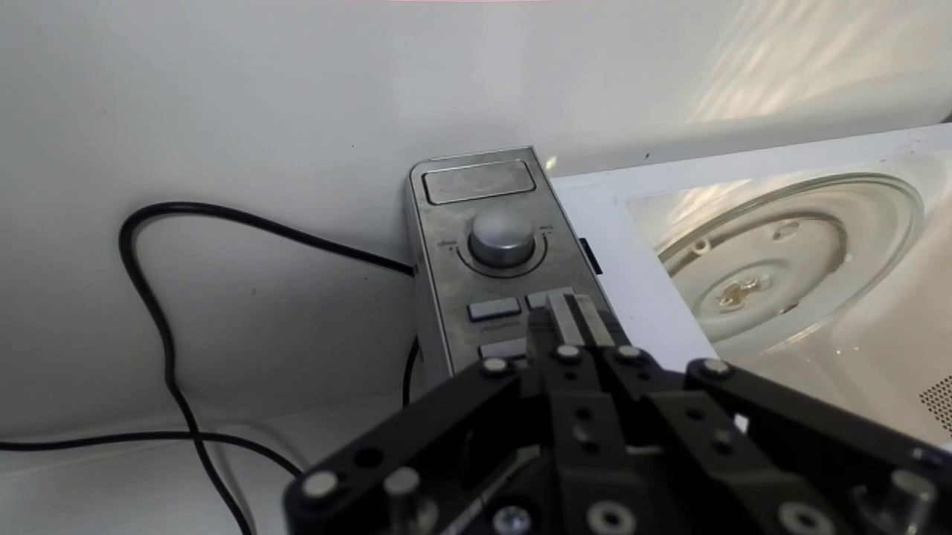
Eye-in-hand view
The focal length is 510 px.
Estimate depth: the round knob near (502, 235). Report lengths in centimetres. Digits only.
24.2
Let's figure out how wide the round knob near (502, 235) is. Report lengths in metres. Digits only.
0.031
